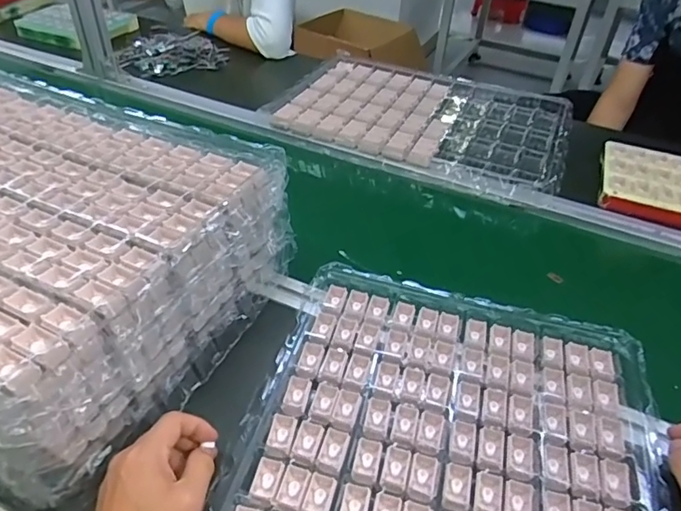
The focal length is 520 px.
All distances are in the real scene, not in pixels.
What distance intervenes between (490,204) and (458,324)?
0.294 meters

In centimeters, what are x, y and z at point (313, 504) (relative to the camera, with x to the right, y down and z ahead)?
(-2.2, 20.2, 42.0)

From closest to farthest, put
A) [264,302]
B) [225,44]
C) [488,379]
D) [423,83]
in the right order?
[488,379]
[264,302]
[423,83]
[225,44]

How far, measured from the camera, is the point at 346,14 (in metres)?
2.647

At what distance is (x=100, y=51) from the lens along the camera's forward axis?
1.006m

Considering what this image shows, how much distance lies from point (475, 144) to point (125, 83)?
693mm

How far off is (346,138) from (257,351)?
437 millimetres

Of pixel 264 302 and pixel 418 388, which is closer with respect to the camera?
pixel 418 388

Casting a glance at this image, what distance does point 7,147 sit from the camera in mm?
581

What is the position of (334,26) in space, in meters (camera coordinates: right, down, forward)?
(-0.031, -1.195, 2.695)

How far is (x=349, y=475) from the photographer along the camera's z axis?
1.418 feet

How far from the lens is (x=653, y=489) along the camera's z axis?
43.2cm

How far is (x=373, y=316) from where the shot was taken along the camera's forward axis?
566 millimetres

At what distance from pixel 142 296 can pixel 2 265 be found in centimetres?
12.8

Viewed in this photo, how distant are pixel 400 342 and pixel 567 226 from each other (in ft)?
1.193

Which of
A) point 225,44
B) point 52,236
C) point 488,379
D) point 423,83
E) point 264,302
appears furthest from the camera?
point 225,44

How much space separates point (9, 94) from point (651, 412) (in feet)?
2.751

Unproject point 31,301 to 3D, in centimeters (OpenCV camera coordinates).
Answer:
(-24.2, 3.6, 40.3)

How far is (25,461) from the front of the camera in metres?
0.370

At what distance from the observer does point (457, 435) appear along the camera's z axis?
0.474m

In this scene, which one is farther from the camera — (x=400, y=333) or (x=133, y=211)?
(x=400, y=333)

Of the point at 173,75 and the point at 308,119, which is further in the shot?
the point at 173,75

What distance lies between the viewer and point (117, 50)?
1.100 meters
